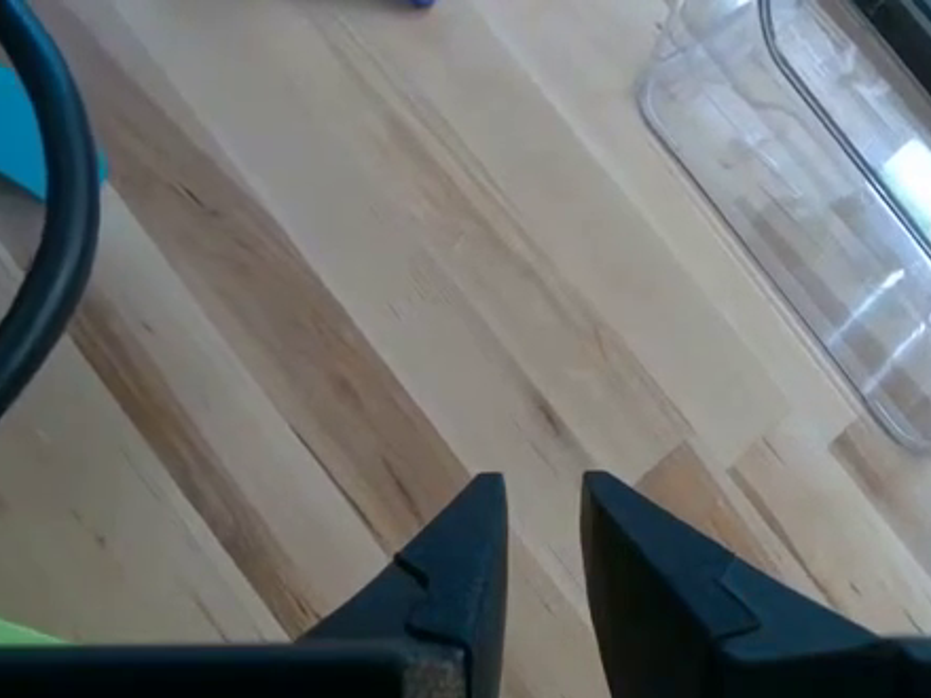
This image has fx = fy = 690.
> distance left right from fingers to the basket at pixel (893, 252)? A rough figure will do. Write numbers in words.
right nineteen centimetres
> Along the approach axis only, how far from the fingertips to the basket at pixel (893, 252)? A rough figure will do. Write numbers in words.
twenty-four centimetres
